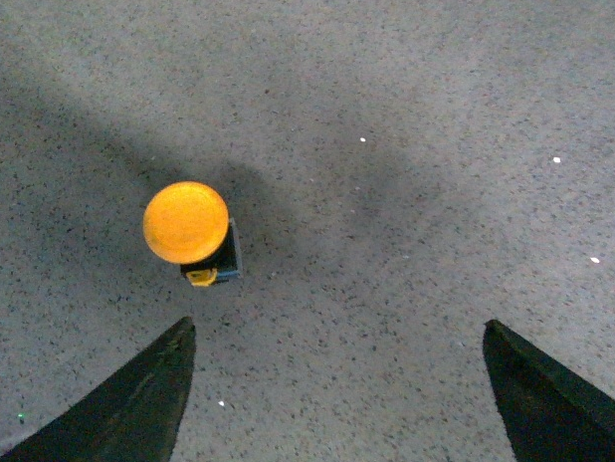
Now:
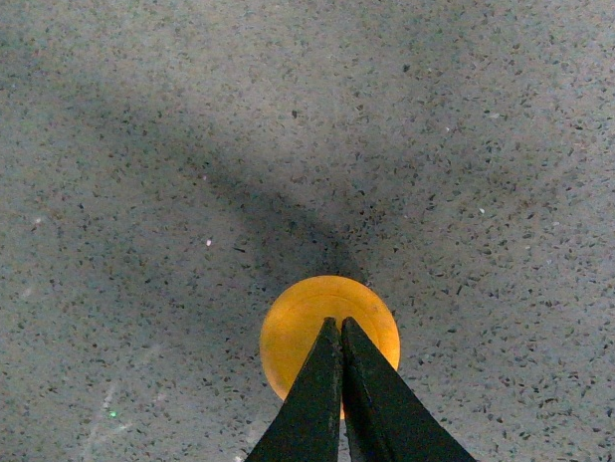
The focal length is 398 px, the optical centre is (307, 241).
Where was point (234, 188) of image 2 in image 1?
[142, 164]
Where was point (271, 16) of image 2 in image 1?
[176, 53]
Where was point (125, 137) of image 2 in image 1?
[58, 128]
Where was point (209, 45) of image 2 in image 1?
[129, 68]
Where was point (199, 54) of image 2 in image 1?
[122, 73]
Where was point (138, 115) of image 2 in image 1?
[70, 113]
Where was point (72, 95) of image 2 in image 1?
[15, 95]
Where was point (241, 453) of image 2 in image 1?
[136, 353]
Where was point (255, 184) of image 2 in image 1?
[158, 162]
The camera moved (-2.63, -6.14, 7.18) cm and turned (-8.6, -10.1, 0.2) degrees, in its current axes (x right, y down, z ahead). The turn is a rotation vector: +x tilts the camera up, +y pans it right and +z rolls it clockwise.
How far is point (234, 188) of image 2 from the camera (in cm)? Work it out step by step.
Match in image 1: (142, 164)
Lens distortion: small
Without the rotation = (142, 164) rotated by (8.6, 10.1, -0.2) degrees = (214, 106)
Parallax in y = 106 - 188 = -82 px
Pixels from centre = 106 - 241 = -135 px
Depth = (focal length × move down - pixels from centre × move ahead) / parallax = (398 × (-6.14) - (-135) × 7.18) / (-82) = (-2443.72 - (-969.3)) / (-82) = -1474.42 / (-82) = 18.0 cm
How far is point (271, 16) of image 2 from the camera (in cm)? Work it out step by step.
Match in image 1: (176, 53)
Lens distortion: small
Without the rotation = (176, 53) rotated by (8.6, 10.1, -0.2) degrees = (242, -16)
Parallax in y = -16 - 16 = -32 px
Pixels from centre = -16 - 241 = -257 px
Depth = (focal length × move down - pixels from centre × move ahead) / parallax = (398 × (-6.14) - (-257) × 7.18) / (-32) = (-2443.72 - (-1845.26)) / (-32) = -598.46 / (-32) = 18.7 cm
